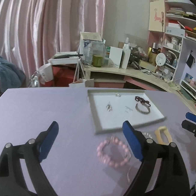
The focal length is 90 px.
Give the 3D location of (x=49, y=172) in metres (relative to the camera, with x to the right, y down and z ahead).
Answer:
(-0.101, 0.164, 0.132)

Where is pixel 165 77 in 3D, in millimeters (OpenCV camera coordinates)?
(772, -236, 837)

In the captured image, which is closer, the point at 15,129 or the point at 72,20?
the point at 15,129

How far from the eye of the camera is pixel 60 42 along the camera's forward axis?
0.766 metres

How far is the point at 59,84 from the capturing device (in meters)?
0.676

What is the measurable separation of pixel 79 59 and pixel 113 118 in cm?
48.5

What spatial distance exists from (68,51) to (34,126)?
0.864m

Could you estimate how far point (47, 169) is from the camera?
0.448 ft

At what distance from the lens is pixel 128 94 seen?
1.391 feet

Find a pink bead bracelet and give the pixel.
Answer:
(113,152)

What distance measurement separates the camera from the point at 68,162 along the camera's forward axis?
16.4 centimetres

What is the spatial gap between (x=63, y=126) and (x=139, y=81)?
761 mm

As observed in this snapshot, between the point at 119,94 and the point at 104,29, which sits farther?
the point at 104,29

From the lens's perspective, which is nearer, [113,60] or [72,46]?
[113,60]

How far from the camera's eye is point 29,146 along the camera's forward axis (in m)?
0.053

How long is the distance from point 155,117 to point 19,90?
2.125ft

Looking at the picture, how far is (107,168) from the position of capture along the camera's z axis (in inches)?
6.50

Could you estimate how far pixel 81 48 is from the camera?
0.726 m

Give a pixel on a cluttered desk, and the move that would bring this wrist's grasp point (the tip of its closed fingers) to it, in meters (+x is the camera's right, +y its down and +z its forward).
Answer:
[121,70], offset (0.220, -0.276, 0.651)

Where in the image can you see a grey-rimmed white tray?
(92, 108)
